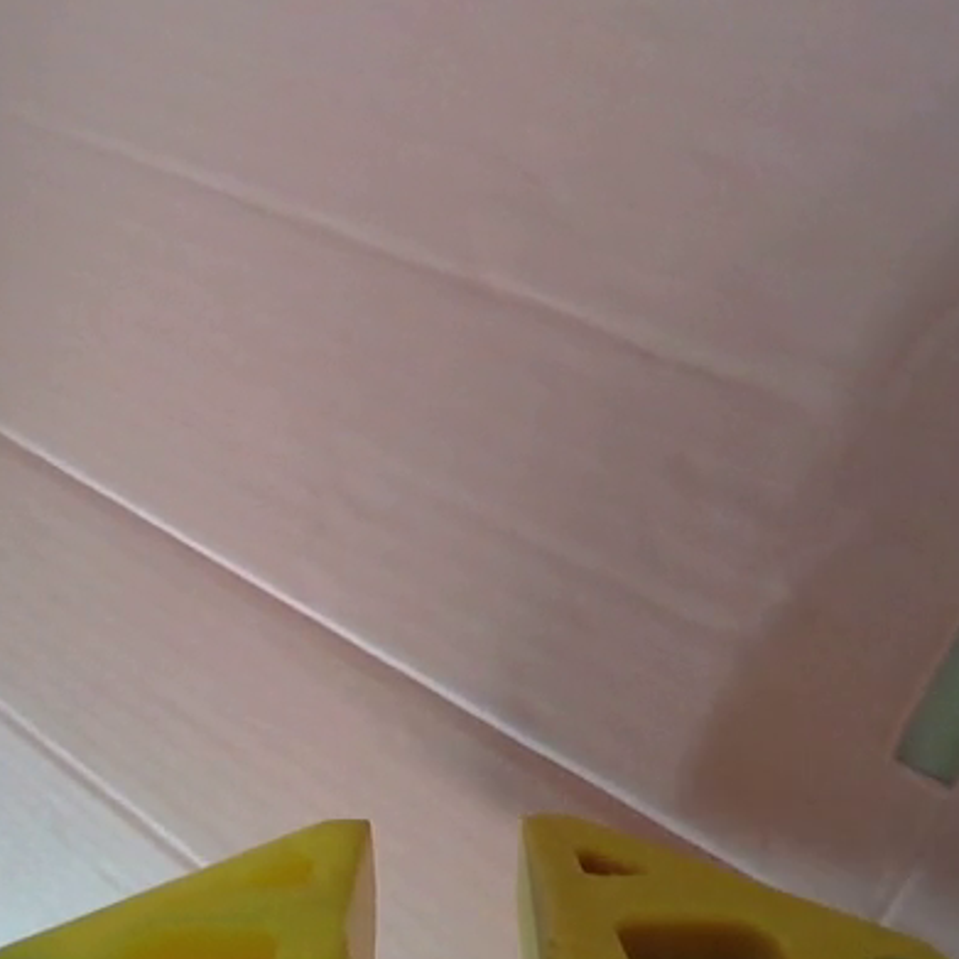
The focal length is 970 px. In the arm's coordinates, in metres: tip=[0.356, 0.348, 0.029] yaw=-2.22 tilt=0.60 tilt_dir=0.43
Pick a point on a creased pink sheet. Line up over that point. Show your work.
Creased pink sheet: at (391, 285)
Going straight down, the gripper lands at: (499, 819)
Offset right in the picture ≈ -0.011 m
Offset up in the picture ≈ 0.056 m
Picture right, in the arm's axes = (cos(yaw), sin(yaw)) = (cos(-2.22), sin(-2.22)) = (-0.605, -0.797)
Picture up, in the arm's axes = (-sin(yaw), cos(yaw)) = (0.797, -0.605)
Move = offset right * picture right + offset up * picture up = -0.011 * (-0.605, -0.797) + 0.056 * (0.797, -0.605) = (0.051, -0.025) m
Target = tip + move = (0.356, 0.348) + (0.051, -0.025) = (0.407, 0.323) m
Distance to move = sqrt(0.051^2 + (-0.025)^2) = 0.057 m
Already lined up (within 0.02 m)? 0.057 >= 0.02, so no
